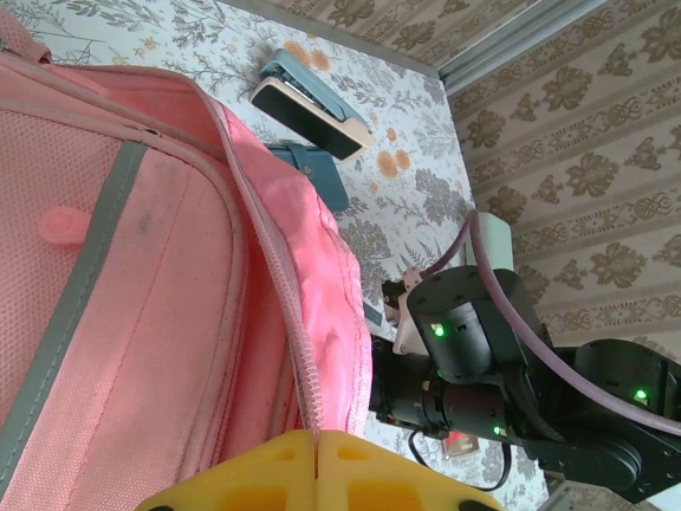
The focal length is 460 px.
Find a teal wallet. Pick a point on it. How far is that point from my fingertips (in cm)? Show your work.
Where the fingertips would meet: at (315, 453), depth: about 9.4 cm
Teal wallet: at (311, 160), depth: about 51.1 cm
Forward = object depth - fingertip depth = 51.1 - 9.4 = 41.7 cm
Right of the fingertips: about 0.3 cm
Down from the fingertips: about -17.2 cm
Distance = sqrt(forward^2 + right^2 + down^2) = sqrt(41.7^2 + 0.3^2 + (-17.2)^2) = 45.1 cm
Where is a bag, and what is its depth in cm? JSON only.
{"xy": [143, 284], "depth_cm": 16.5}
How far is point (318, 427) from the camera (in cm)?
9.1
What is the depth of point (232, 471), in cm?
7.4
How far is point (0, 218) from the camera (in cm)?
15.4
